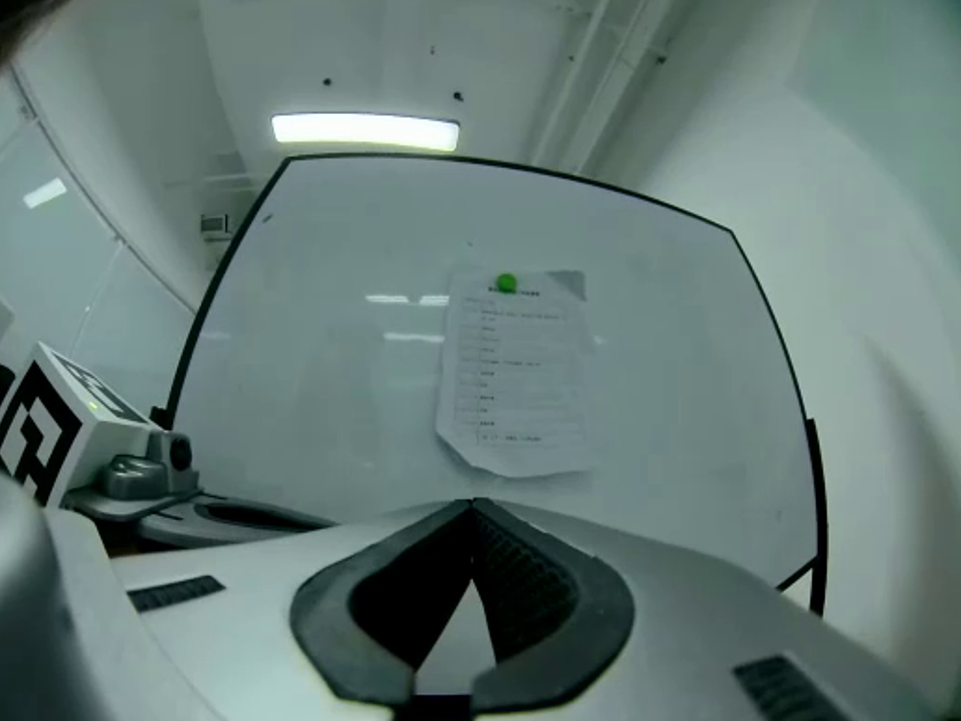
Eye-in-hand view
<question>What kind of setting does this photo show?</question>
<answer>It shows an indoor room with white walls and a ceiling light.</answer>
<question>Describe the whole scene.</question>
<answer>A gripper with dark, pointed fingers is at the bottom of the view, facing a large whiteboard with a black frame. A printed sheet of paper hangs on the board under a round green magnet or pin. To the left is another grey device next to a white box with black-and-white square marker patterns, and a bright light shines from the ceiling above.</answer>
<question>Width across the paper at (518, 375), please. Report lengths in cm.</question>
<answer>Looks like 20.7 centimeters.</answer>
